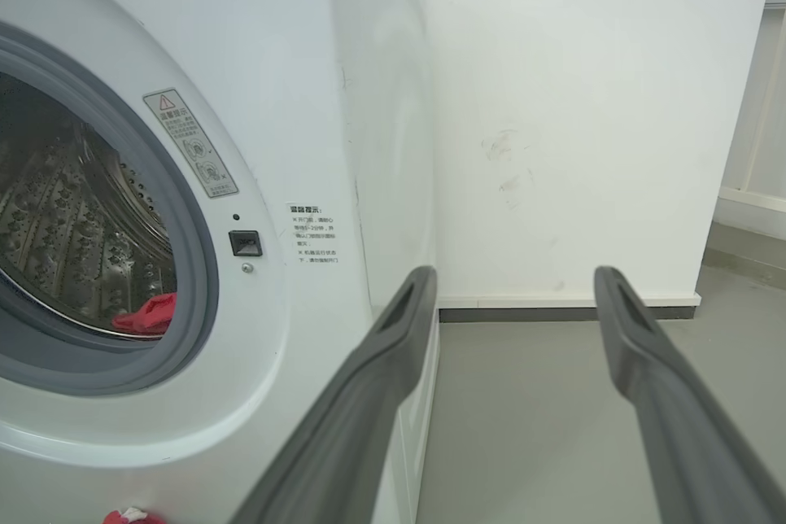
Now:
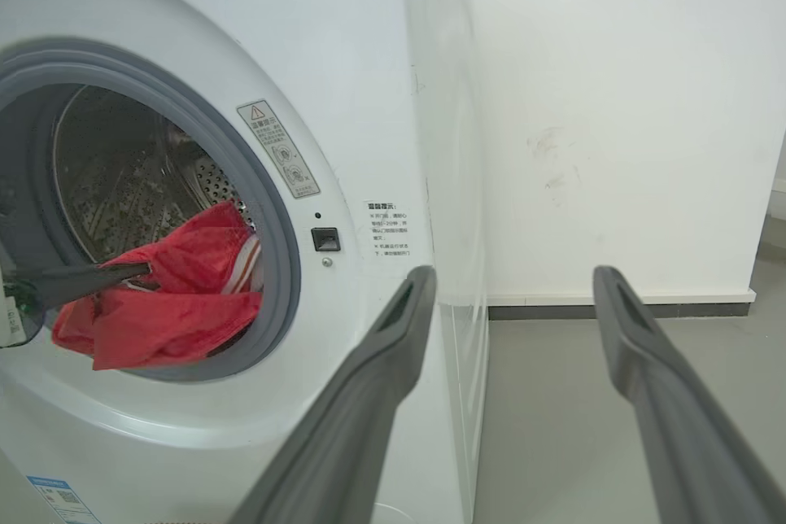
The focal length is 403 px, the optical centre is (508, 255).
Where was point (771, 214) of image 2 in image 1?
[717, 220]
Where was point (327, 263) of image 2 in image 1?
[247, 269]
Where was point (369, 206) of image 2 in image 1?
[292, 209]
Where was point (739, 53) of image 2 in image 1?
[690, 64]
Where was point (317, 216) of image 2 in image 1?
[235, 217]
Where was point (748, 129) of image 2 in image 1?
[697, 139]
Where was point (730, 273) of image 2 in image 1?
[677, 277]
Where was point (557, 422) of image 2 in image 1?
[506, 427]
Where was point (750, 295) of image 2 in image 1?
[696, 299]
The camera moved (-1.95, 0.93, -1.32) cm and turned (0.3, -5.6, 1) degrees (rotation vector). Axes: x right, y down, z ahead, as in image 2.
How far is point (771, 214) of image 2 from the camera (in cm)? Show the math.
Same point in image 1: (717, 220)
Lens distortion: small
With the camera's turn undone = (717, 220) rotated by (-0.3, 5.6, -1) degrees = (769, 216)
Shift in x = 769 - 771 = -2 px, too small to triangulate
Depth ≈ 150.5 cm
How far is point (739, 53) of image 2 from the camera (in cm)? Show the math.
Same point in image 1: (690, 64)
Lens distortion: small
With the camera's turn undone = (690, 64) rotated by (-0.3, 5.6, -1) degrees = (736, 53)
Shift in x = 736 - 739 = -3 px, too small to triangulate
Depth ≈ 82.7 cm
